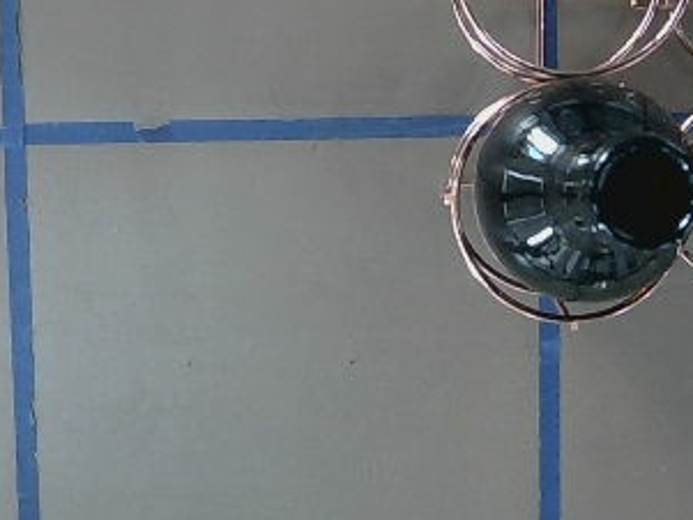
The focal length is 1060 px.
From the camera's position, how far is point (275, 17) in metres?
0.484

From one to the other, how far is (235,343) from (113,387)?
0.060 metres

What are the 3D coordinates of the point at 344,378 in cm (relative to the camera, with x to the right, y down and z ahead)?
(0.0, 5.5, 50.7)

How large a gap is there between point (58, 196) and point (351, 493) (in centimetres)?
19.3

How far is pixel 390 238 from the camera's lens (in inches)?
19.47

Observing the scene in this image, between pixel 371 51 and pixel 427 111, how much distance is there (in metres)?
0.037

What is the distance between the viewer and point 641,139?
23.0 centimetres

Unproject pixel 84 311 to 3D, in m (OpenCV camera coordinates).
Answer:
(-0.120, 0.023, 0.514)

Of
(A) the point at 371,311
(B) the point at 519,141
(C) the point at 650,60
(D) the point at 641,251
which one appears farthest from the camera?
(A) the point at 371,311

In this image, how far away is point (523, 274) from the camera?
0.338m

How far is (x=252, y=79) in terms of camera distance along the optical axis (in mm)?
489

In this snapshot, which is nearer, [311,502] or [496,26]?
[496,26]

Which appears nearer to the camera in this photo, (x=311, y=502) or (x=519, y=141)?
(x=519, y=141)

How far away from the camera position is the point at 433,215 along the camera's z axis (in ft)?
1.610

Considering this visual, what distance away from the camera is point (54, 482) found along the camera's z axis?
528 mm

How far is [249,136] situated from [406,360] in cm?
12.6

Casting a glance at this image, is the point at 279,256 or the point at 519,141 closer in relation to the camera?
the point at 519,141

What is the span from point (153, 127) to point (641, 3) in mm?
230

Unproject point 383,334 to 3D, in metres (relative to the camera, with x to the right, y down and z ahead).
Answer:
(0.017, 0.035, 0.502)

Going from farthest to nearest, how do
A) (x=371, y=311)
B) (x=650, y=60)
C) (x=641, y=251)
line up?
(x=371, y=311) > (x=650, y=60) > (x=641, y=251)

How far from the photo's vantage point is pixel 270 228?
49.9 cm

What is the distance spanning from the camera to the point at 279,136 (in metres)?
0.492

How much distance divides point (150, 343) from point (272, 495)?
0.299 feet
